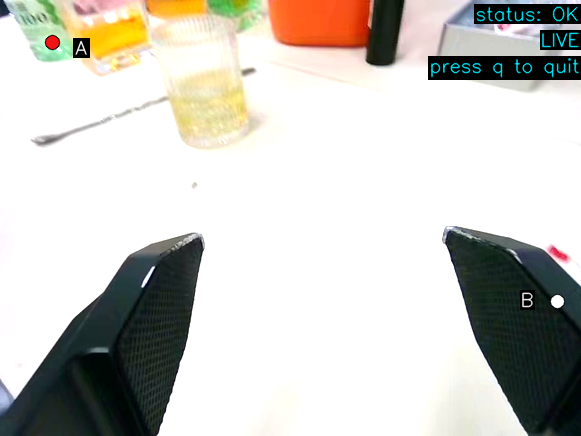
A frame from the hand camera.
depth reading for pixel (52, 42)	0.483 metres
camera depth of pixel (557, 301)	0.061 metres
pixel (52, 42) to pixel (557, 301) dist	0.617 metres
